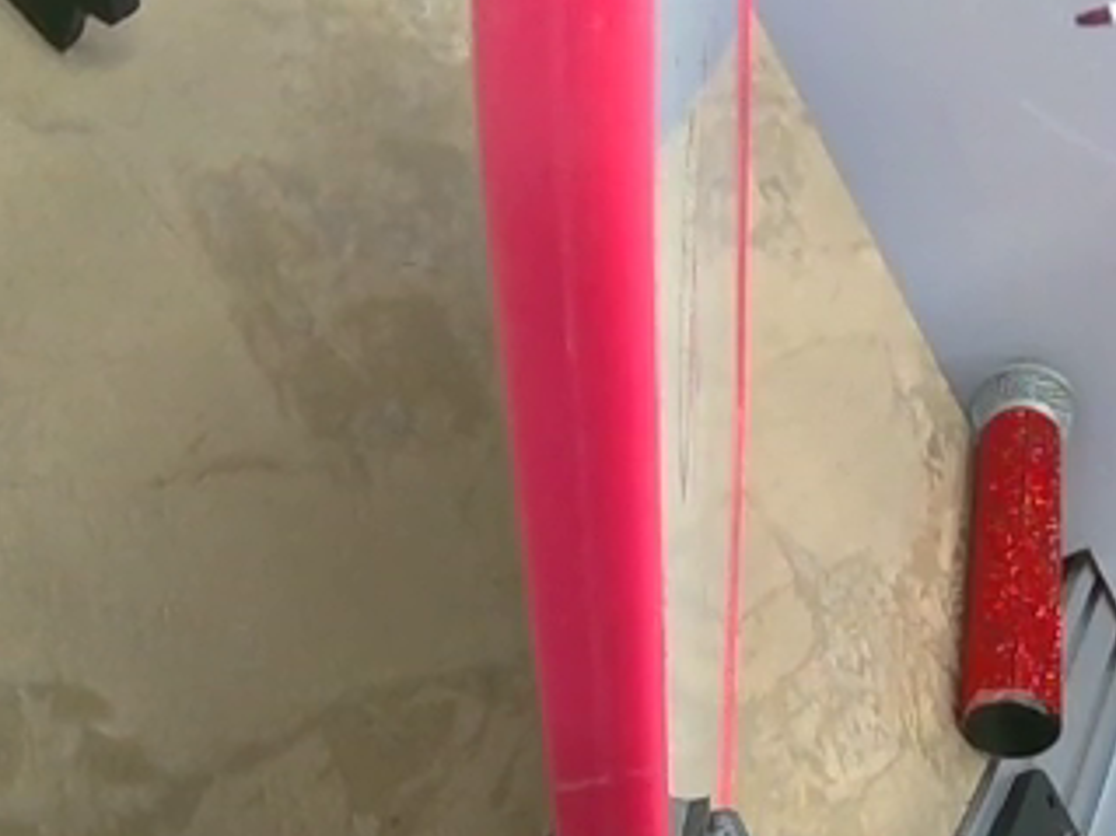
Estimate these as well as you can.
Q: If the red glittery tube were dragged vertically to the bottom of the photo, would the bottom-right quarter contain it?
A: Yes.
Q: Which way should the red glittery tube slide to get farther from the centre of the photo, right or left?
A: Right.
